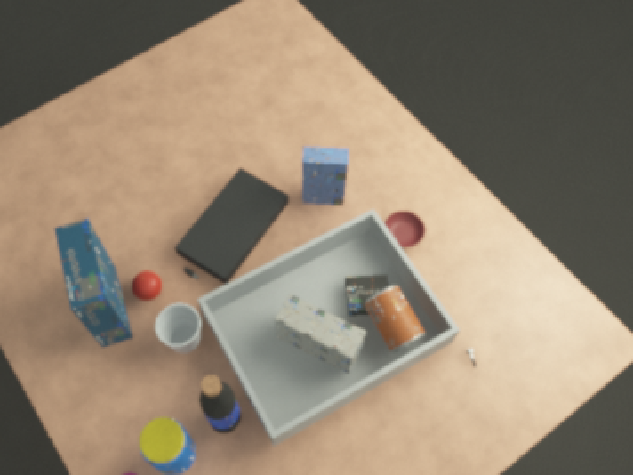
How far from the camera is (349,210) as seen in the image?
4.876 feet

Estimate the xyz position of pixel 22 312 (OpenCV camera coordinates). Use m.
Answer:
(-0.596, 0.152, 1.362)

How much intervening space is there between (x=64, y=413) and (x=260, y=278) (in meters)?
0.449

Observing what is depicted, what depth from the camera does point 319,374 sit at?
1317mm

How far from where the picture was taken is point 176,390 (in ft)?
4.260

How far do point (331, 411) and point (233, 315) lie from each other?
27.2 cm

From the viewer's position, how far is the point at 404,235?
145.7cm

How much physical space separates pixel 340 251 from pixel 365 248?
5.3cm

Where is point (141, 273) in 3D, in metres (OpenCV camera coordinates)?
(-0.350, 0.071, 1.352)

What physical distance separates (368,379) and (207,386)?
317mm

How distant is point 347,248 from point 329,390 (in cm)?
30.5

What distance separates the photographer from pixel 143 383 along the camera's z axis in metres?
1.303

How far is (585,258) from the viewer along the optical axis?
94.40 inches

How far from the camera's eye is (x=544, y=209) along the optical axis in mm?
2485

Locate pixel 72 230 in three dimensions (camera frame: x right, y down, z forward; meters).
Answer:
(-0.440, -0.012, 1.212)

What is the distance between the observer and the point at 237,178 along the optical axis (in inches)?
58.16

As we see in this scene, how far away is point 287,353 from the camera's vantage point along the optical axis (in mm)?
1334

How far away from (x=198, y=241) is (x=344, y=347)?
0.389 metres
